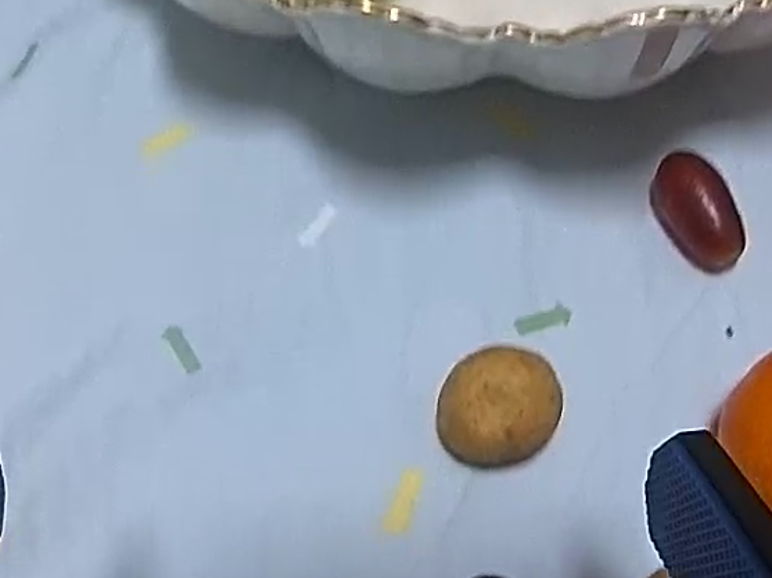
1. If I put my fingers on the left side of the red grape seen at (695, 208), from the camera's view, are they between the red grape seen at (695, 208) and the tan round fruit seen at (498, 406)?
Yes
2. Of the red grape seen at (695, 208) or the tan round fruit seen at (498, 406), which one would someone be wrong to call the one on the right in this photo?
The tan round fruit
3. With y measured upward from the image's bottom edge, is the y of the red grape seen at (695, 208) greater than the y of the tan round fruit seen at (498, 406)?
Yes
